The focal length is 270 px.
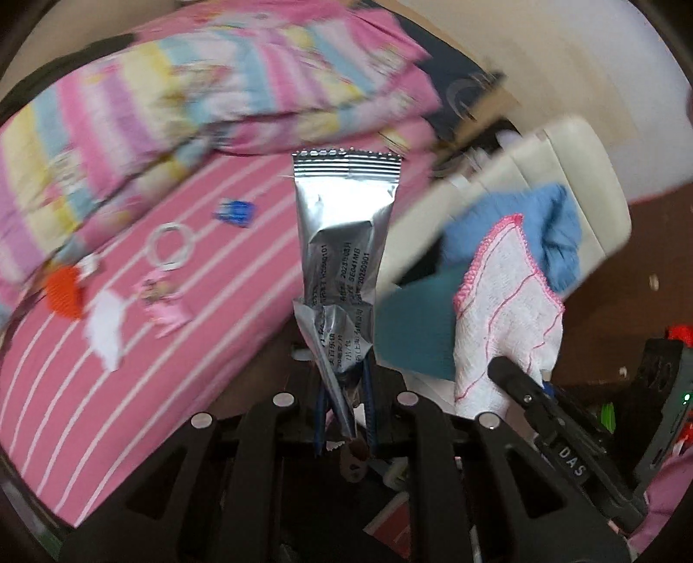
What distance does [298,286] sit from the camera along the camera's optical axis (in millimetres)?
554

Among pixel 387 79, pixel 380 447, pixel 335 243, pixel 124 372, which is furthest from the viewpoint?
pixel 387 79

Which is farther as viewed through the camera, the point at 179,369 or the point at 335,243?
the point at 179,369

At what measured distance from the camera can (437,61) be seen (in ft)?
2.154

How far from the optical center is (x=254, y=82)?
0.422 m

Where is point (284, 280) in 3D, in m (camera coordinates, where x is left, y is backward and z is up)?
(0.123, -0.537, 0.005)

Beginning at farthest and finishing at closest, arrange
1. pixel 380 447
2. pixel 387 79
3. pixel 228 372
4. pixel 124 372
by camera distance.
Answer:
1. pixel 387 79
2. pixel 228 372
3. pixel 124 372
4. pixel 380 447

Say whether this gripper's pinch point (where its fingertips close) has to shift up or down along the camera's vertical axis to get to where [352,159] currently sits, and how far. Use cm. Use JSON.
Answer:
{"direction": "up", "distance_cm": 7.6}

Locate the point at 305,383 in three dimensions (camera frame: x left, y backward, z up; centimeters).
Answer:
(1.4, -8.6, -3.4)

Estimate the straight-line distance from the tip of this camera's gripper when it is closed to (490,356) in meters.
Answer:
0.094

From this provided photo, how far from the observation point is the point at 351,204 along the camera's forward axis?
3.41 inches

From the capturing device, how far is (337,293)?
97mm

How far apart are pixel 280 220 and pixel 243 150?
0.668 feet

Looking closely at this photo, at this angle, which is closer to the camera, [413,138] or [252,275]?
[252,275]

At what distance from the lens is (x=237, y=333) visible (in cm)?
47.9

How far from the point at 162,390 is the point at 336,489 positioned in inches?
34.92

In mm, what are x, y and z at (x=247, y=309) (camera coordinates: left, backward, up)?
(189, -495, -53)

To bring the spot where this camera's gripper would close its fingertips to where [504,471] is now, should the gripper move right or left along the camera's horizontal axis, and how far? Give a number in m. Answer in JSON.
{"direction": "right", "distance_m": 0.039}

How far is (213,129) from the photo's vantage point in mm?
453

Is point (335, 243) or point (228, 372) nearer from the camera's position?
point (335, 243)

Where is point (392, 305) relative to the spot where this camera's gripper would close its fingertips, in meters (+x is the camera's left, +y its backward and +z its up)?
(-0.100, -0.426, -0.012)

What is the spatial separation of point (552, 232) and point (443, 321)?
1.160ft

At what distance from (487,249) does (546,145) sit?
0.648 meters

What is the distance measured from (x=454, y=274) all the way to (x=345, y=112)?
20.10 inches

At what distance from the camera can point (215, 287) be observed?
47.7cm

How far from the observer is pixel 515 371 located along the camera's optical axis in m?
0.143

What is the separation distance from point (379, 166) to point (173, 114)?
525 mm
